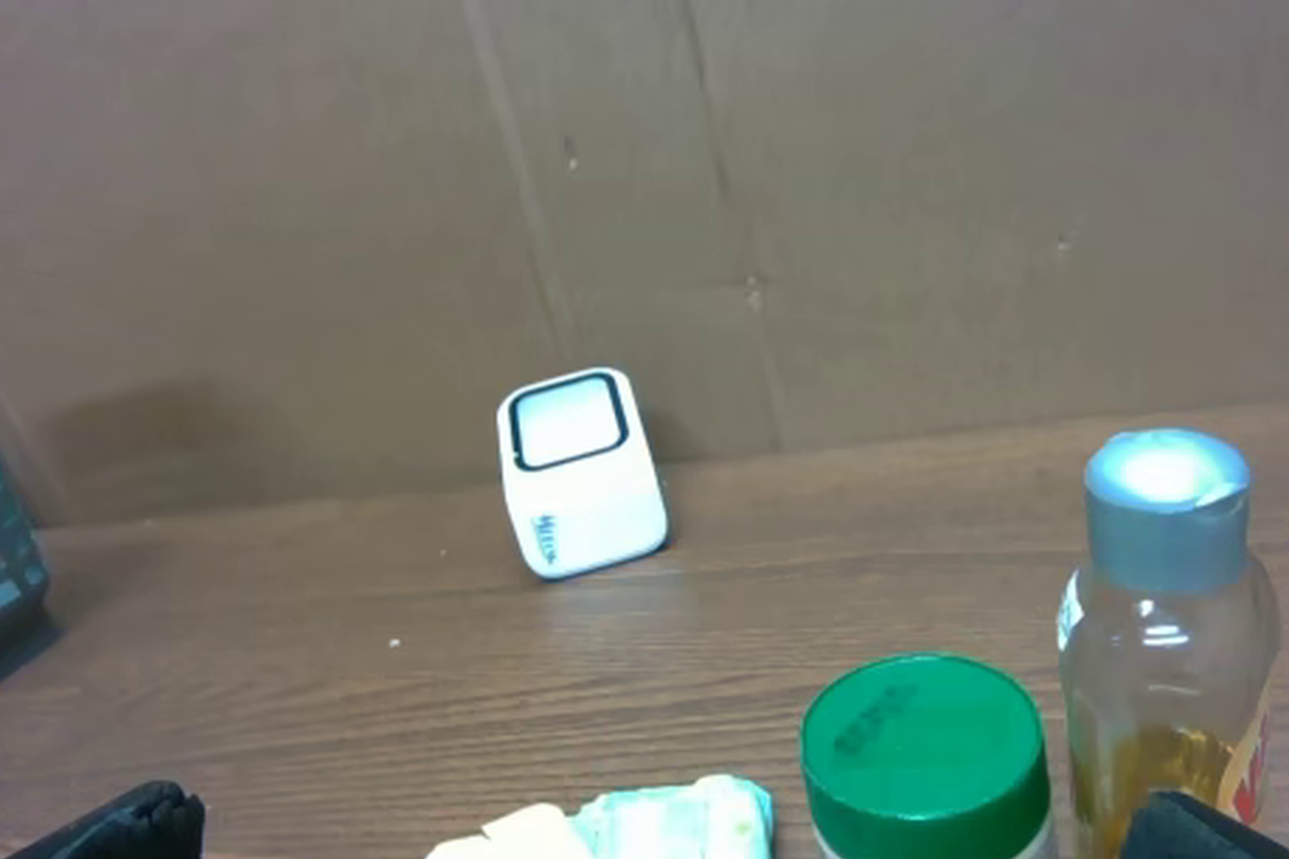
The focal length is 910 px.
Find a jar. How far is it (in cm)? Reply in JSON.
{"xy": [919, 734], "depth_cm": 24.5}
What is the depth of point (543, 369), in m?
0.676
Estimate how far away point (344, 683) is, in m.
0.502
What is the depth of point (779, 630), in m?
0.452
